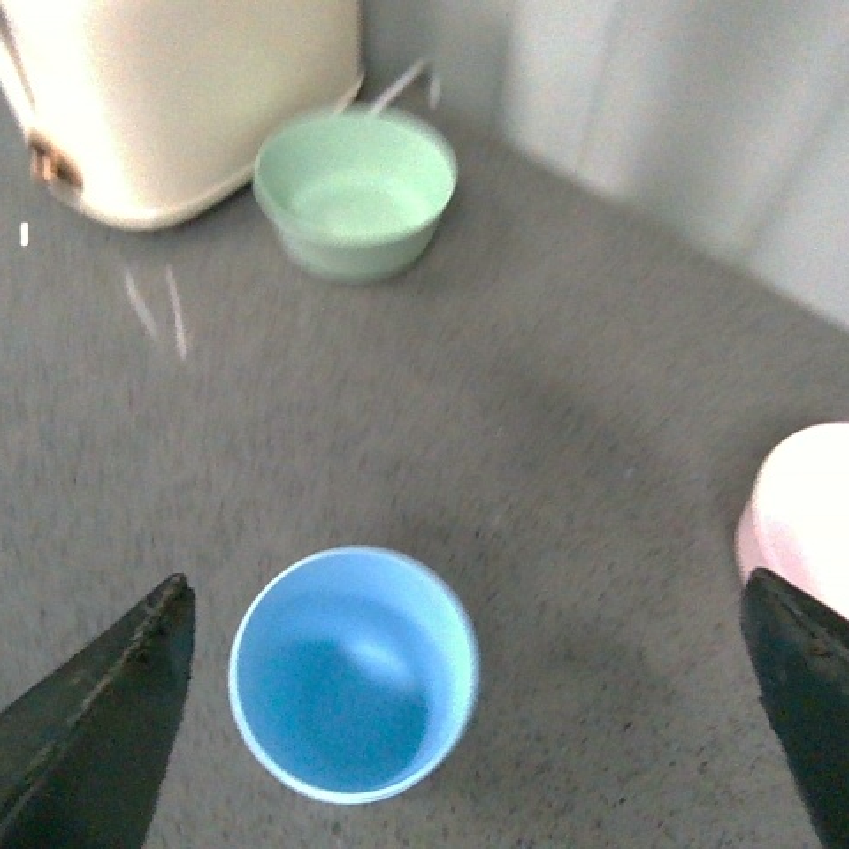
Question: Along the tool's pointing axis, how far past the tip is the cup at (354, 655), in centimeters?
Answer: 16.1 cm

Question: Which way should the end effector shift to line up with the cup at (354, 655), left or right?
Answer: Left

